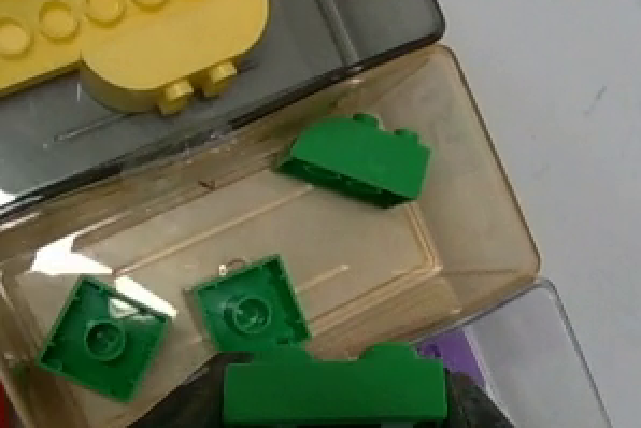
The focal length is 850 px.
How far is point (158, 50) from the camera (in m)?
0.264
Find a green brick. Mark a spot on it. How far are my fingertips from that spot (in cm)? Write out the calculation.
Where the fingertips would meet: pixel (339, 384), depth ≈ 14.9 cm
Green brick: pixel (104, 340), depth ≈ 26.6 cm
Ahead = object depth - fingertip depth = 26.6 - 14.9 = 11.7 cm
Right of the fingertips ≈ -7.9 cm
Down from the fingertips ≈ 0.0 cm
Distance = √(ahead² + right² + down²) = √(11.7² + (-7.9)² + 0.0²) = 14.1 cm
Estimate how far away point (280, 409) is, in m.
0.123
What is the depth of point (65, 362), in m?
0.261
